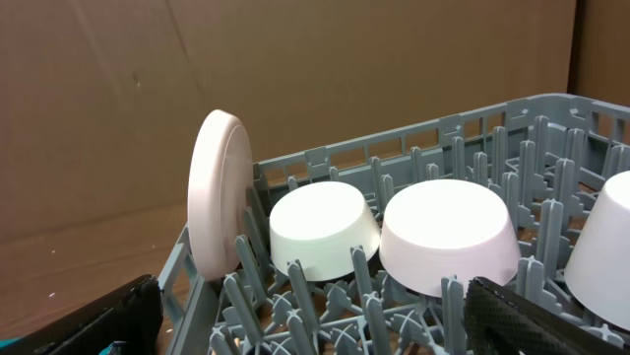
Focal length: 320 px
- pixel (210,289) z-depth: 32.4 cm
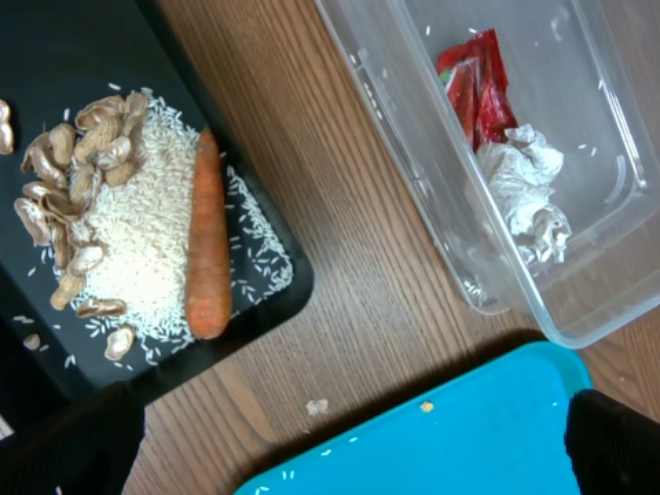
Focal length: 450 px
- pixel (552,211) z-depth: 25.4 cm
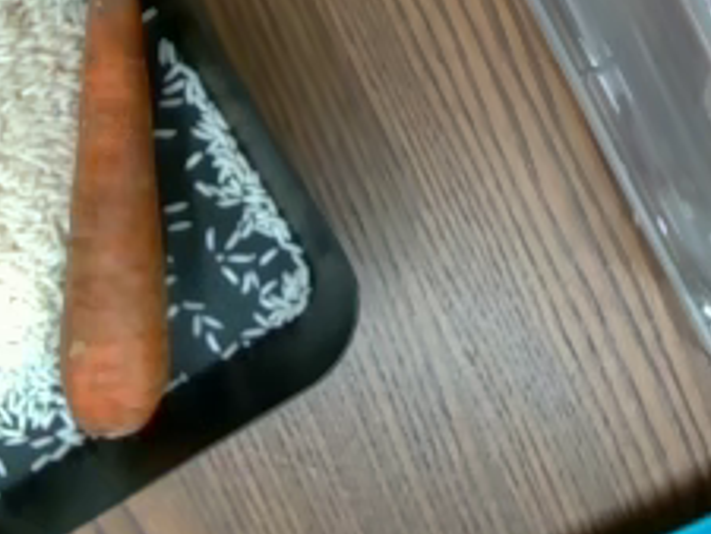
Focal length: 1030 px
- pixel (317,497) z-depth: 32.0 cm
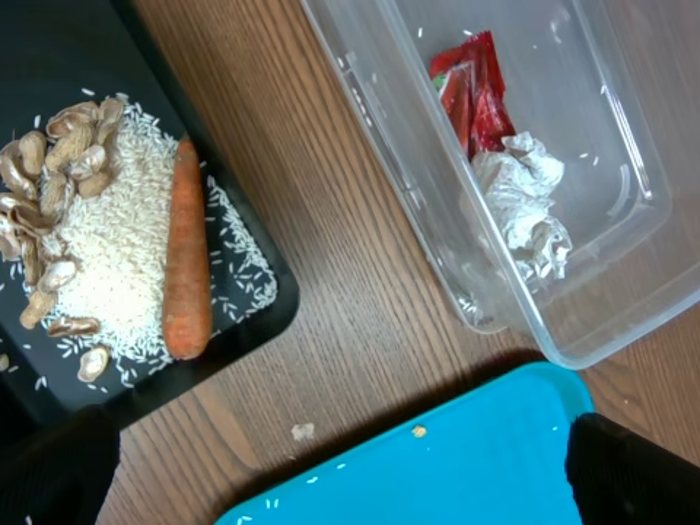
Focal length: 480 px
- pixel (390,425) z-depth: 33.6 cm
